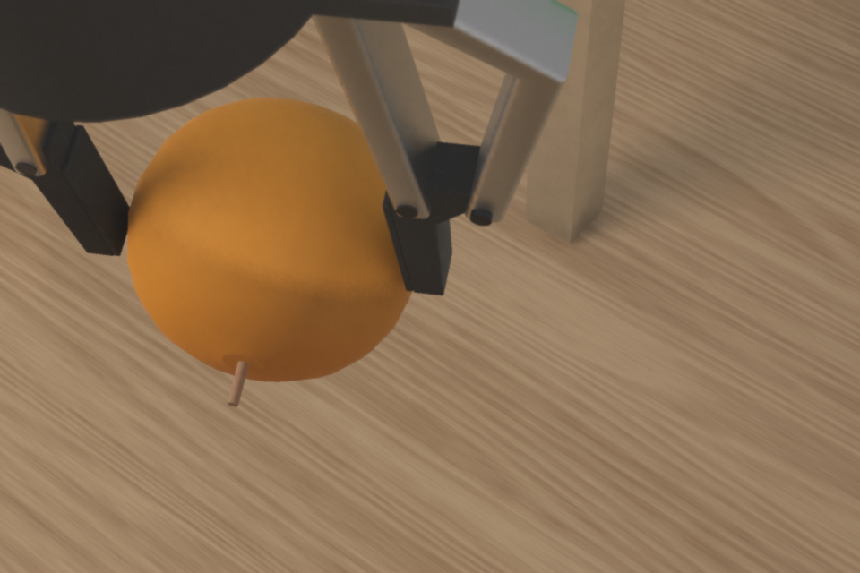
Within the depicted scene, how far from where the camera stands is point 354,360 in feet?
1.20

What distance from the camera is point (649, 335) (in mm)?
1614

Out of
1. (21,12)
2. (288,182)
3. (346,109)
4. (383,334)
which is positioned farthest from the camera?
(346,109)

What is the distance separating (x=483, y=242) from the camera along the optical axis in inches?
66.85

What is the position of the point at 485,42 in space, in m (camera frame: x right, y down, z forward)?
(0.009, -0.040, 0.260)

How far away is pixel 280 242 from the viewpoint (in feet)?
1.11

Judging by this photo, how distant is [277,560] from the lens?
56.98 inches

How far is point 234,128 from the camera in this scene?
13.70 inches

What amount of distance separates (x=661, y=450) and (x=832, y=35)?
65.9 centimetres

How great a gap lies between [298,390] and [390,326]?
121.7 centimetres

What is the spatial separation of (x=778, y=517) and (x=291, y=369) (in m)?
1.19

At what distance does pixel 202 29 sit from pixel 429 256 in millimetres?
116

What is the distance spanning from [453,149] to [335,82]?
156.5 centimetres

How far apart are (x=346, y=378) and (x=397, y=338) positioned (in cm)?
7.1

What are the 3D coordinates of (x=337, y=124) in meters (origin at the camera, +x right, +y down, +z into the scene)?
(-0.021, -0.036, 0.355)

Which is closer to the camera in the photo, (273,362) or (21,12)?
(21,12)

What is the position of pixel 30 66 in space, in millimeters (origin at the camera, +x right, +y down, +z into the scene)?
(-59, -32, 232)

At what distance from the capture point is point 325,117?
355 mm

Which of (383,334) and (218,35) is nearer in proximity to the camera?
(218,35)

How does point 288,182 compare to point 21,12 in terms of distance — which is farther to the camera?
point 288,182

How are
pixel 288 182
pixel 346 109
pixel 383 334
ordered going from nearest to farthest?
pixel 288 182 < pixel 383 334 < pixel 346 109

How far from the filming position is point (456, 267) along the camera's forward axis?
5.496ft

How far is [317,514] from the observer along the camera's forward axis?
1479 millimetres
